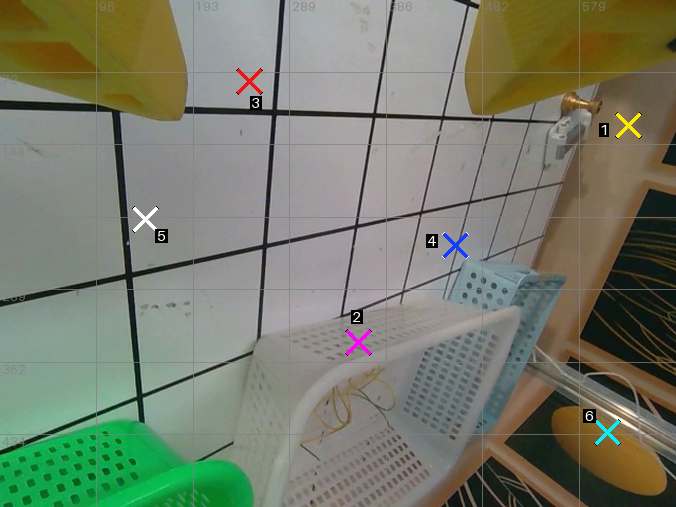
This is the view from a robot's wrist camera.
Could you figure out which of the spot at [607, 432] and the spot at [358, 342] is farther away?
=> The spot at [607, 432]
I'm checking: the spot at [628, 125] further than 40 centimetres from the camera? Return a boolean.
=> True
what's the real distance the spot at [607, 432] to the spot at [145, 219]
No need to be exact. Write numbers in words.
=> Eighty-six centimetres
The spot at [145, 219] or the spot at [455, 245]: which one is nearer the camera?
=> The spot at [145, 219]
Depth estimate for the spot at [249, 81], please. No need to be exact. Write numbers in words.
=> Twenty-six centimetres
